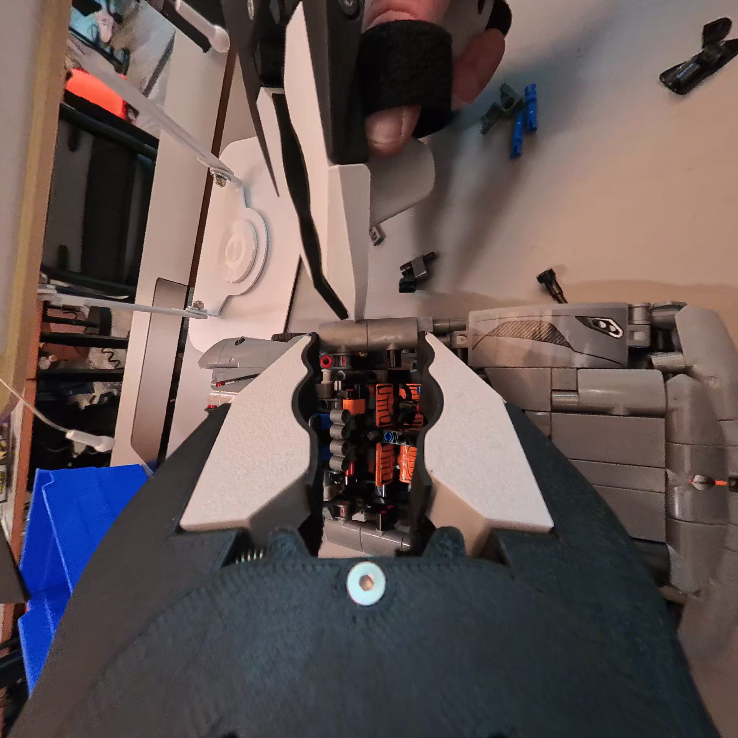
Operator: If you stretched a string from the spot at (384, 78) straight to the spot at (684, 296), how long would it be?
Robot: 14.9 cm.
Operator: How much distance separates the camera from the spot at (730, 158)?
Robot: 12.6 cm.
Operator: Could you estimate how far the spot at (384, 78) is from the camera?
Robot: 10.3 cm.
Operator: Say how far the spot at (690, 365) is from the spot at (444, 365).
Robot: 8.1 cm.
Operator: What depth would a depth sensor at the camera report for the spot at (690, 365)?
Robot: 10.3 cm.
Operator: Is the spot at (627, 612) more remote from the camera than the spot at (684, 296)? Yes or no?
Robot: No.
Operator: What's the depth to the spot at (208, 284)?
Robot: 34.7 cm.
